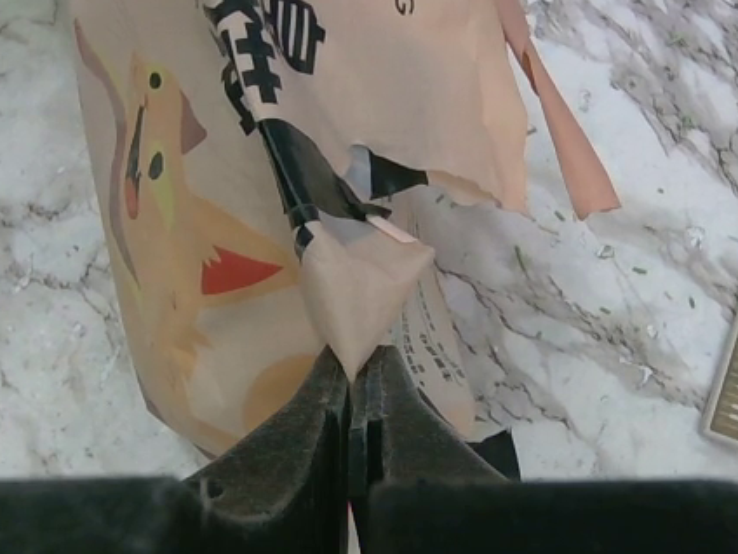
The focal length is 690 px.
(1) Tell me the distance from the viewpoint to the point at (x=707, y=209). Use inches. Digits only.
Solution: 12.8
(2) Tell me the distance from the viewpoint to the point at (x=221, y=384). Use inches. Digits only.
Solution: 7.0
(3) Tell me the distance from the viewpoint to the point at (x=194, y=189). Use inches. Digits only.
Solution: 6.5
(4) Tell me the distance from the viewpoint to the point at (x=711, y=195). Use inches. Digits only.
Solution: 12.8
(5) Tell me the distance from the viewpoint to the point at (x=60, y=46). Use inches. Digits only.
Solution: 13.3
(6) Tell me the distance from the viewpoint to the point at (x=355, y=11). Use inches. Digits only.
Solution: 6.7
